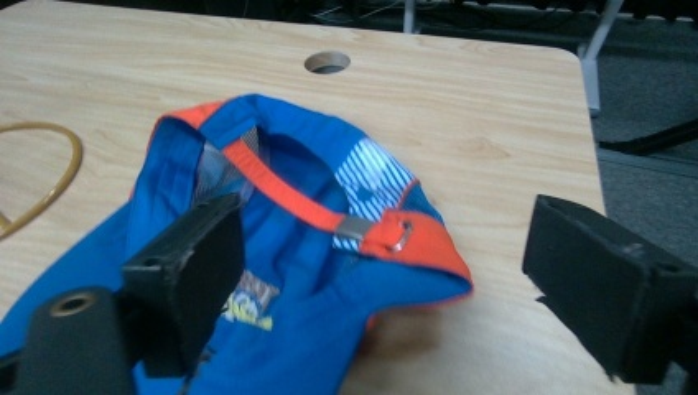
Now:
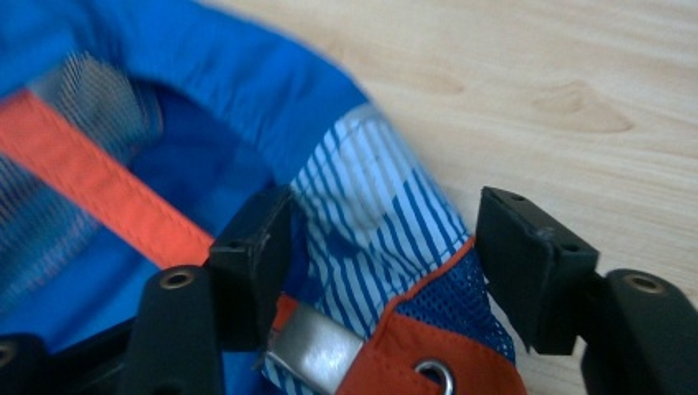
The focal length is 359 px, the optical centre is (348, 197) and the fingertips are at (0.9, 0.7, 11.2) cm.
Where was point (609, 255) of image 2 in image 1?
[495, 210]
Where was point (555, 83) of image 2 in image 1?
[469, 138]
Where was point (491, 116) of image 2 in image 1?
[436, 154]
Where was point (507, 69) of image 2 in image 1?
[445, 134]
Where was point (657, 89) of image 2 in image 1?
[522, 138]
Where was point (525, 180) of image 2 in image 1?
[454, 181]
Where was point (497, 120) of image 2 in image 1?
[439, 156]
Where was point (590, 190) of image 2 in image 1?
[487, 183]
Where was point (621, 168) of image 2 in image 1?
[502, 174]
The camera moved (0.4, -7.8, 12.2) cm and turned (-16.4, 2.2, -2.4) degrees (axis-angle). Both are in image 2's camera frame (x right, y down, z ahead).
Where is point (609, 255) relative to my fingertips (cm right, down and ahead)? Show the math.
In image 1: (495, 210)
Lens distortion: small
Corrected for the turn = (495, 210) rotated by (16.4, -2.2, 2.4) degrees = (485, 112)
Shift in y = 112 − 255 = -143 px
Pixels from centre = 112 − 197 = -85 px
Depth = (focal length × move down − pixels from centre × move ahead) / shift = (359 × (-7.8) − (-85) × 12.2) / (-143) = (-2800.2 − (-1037)) / (-143) = -1763.2 / (-143) = 12.3 cm
Right of the camera ≈ 9.1 cm
Down from the camera ≈ 2.0 cm
Offset = (right, down, depth) − fingertips = (9.1, 2.0, 12.3) − (0.9, 0.7, 11.2) = (8.2, 1.3, 1.1) cm
Between the fingers? no
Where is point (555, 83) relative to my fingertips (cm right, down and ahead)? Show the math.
In image 1: (469, 138)
Lens distortion: small
Corrected for the turn = (469, 138) rotated by (16.4, -2.2, 2.4) degrees = (469, 31)
Shift in x = 469 − 555 = -86 px
Pixels from centre = 469 − 348 = 121 px
Depth = (focal length × move right − pixels from centre × move ahead) / shift = (359 × 0.4 − 121 × 12.2) / (-86) = (143.6 − 1476.2) / (-86) = -1332.6 / (-86) = 15.5 cm
Right of the camera = (x − centre x) × depth / focal length = (555 − 348) × 15.5 / 359 = 8.9 cm
Down from the camera = (y − centre y) × depth / focal length = (83 − 197) × 15.5 / 359 = -4.9 cm
Offset = (right, down, depth) − fingertips = (8.9, -4.9, 15.5) − (0.9, 0.7, 11.2) = (8.0, -5.6, 4.3) cm
Between the fingers? no
